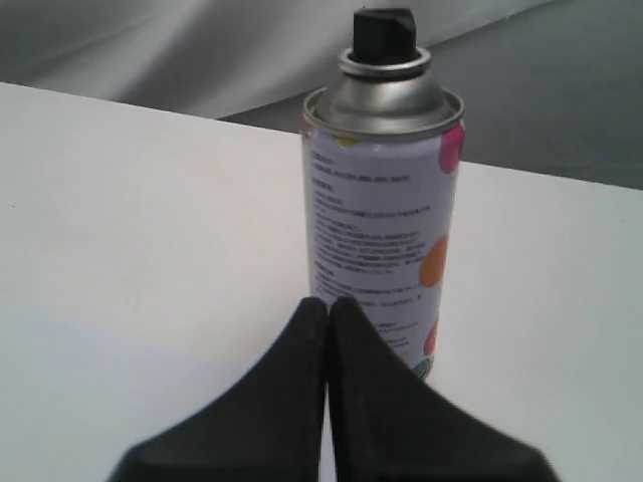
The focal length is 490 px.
> How should I move — left/right, up/down — so the gripper aims at the spray can at (383, 133) (inches)? Round it.
Adjust 1 inch right and 2 inches up.
> How far does the arm still need to advance before the fingertips are even with the spray can at (383, 133) (inches)? Round it.
Estimated 2 inches.
